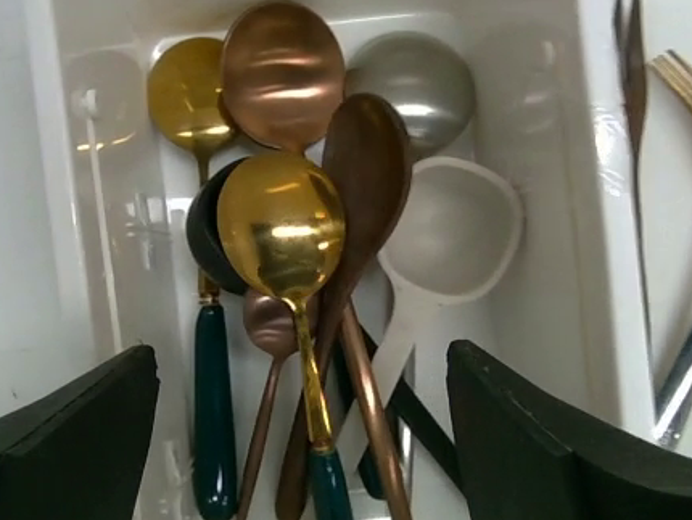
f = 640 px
point (x=519, y=176) distance from lens (m) = 0.21
estimated depth of point (x=385, y=354) (m) = 0.22
distance from camera to point (x=485, y=29) (m) = 0.23
point (x=248, y=330) distance from viewpoint (m) = 0.21
3D dist point (x=248, y=330) to point (x=673, y=89) (m) = 0.20
